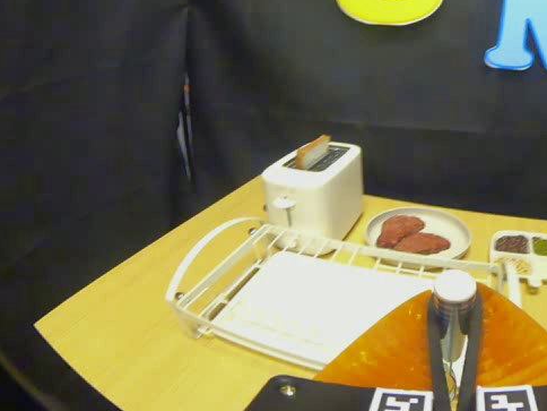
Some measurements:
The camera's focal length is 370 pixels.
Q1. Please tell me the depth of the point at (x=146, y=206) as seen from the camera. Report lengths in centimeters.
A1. 109.1 cm

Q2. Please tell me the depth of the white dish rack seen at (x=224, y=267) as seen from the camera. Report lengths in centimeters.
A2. 54.4 cm

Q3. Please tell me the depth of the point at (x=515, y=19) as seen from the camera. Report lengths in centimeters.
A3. 61.1 cm

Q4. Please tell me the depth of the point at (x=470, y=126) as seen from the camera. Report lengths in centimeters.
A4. 77.7 cm

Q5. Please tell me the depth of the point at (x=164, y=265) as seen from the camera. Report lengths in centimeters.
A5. 68.7 cm

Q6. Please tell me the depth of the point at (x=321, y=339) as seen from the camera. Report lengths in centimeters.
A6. 48.2 cm

